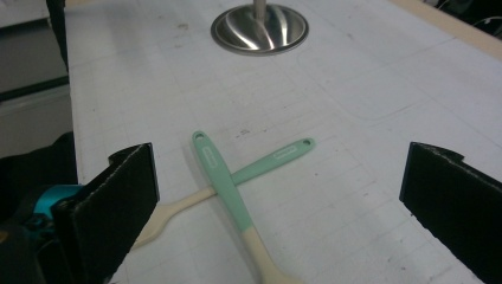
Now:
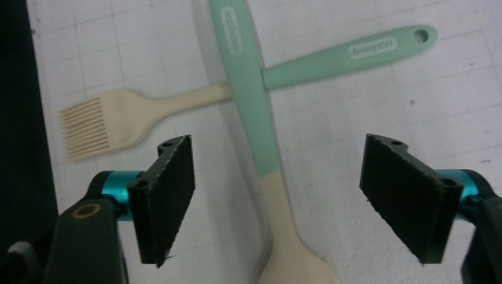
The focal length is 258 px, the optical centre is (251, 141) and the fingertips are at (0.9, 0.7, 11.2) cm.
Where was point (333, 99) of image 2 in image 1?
[273, 182]
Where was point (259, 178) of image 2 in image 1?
[242, 232]
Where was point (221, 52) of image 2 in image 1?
[206, 169]
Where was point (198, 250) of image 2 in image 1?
out of view
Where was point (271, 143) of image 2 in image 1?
[244, 211]
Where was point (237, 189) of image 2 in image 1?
[229, 250]
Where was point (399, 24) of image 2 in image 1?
[295, 140]
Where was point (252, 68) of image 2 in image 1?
[225, 174]
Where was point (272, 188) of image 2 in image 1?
[251, 238]
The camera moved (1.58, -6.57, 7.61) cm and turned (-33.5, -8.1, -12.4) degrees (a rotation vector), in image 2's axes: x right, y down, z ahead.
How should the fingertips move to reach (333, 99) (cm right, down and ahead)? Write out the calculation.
Match in image 1: (273, 182)
Lens distortion: small
Without the rotation = (273, 182) rotated by (33.5, 8.1, 12.4) degrees = (322, 33)
Disparity in y = 33 - 99 = -66 px
Pixels from centre = 33 - 141 = -108 px
Depth = (focal length * move down - pixels from centre * move ahead) / disparity = (258 * (-6.57) - (-108) * 7.61) / (-66) = (-1695.06 - (-821.88)) / (-66) = -873.18 / (-66) = 13.2 cm
Right of the camera = (x - centre x) * depth / focal length = (333 - 251) * 13.2 / 258 = 4.2 cm
Down from the camera = (y - centre y) * depth / focal length = (99 - 141) * 13.2 / 258 = -2.1 cm
From the fingertips = (right, down, depth) - fingertips = (4.2, -2.1, 13.2) - (0.9, 0.7, 11.2) = (3.3, -2.8, 2.0) cm
Would the fingertips close on that exact spot? no
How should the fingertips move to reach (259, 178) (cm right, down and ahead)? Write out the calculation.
Match in image 1: (242, 232)
Lens distortion: small
Without the rotation = (242, 232) rotated by (33.5, 8.1, 12.4) degrees = (277, 77)
Disparity in y = 77 - 178 = -101 px
Pixels from centre = 77 - 141 = -64 px
Depth = (focal length * move down - pixels from centre * move ahead) / disparity = (258 * (-6.57) - (-64) * 7.61) / (-101) = (-1695.06 - (-487.04)) / (-101) = -1208.02 / (-101) = 12.0 cm
Right of the camera = (x - centre x) * depth / focal length = (259 - 251) * 12.0 / 258 = 0.4 cm
Down from the camera = (y - centre y) * depth / focal length = (178 - 141) * 12.0 / 258 = 1.7 cm
From the fingertips = (right, down, depth) - fingertips = (0.4, 1.7, 12.0) - (0.9, 0.7, 11.2) = (-0.5, 1.0, 0.8) cm
Would the fingertips close on that exact spot? maybe
